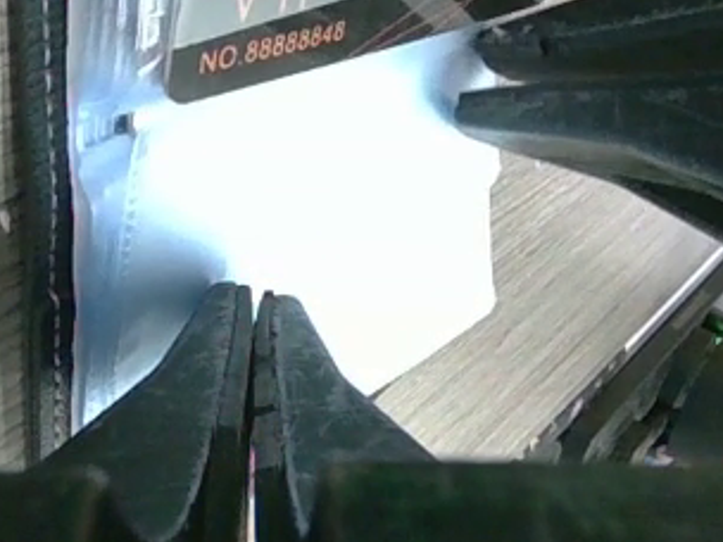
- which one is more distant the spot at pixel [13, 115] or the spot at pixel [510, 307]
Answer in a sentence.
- Ranking the spot at pixel [13, 115] and the spot at pixel [510, 307] by depth, the farther comes out as the spot at pixel [510, 307].
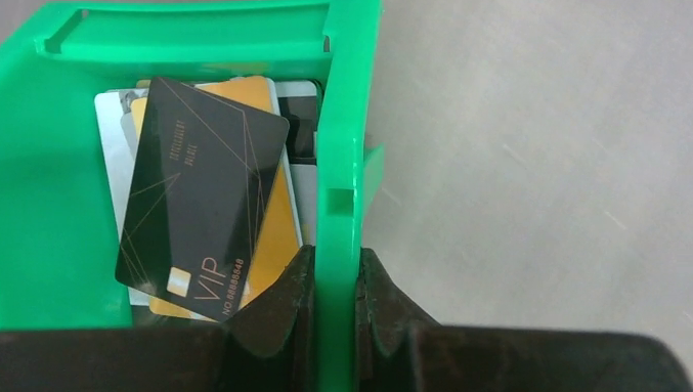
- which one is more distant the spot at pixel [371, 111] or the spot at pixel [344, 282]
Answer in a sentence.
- Ranking the spot at pixel [371, 111] and the spot at pixel [344, 282] by depth, the farther comes out as the spot at pixel [371, 111].
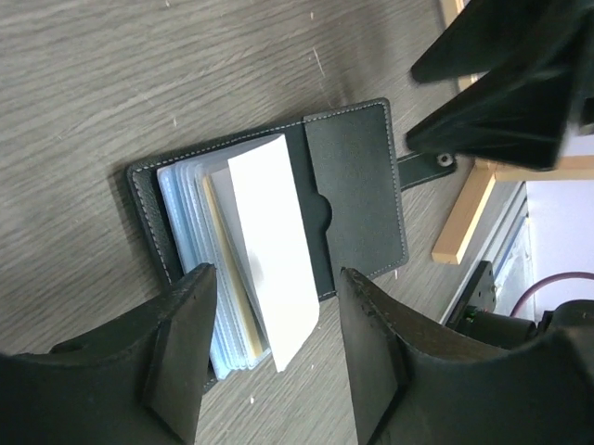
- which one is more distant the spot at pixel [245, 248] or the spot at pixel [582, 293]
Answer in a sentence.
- Ranking the spot at pixel [245, 248] and the spot at pixel [582, 293] by depth, the farther comes out as the spot at pixel [582, 293].
